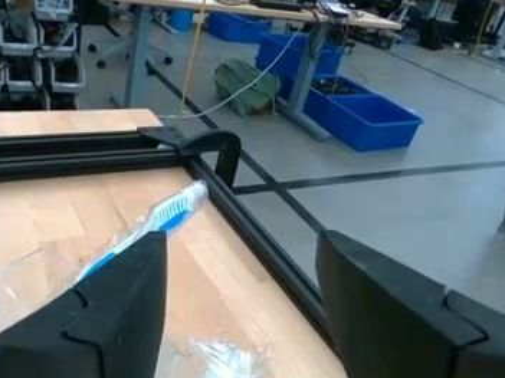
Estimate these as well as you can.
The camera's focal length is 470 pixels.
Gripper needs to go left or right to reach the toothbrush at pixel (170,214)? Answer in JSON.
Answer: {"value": "left"}
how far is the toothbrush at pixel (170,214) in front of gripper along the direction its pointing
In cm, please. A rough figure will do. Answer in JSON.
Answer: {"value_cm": 15}
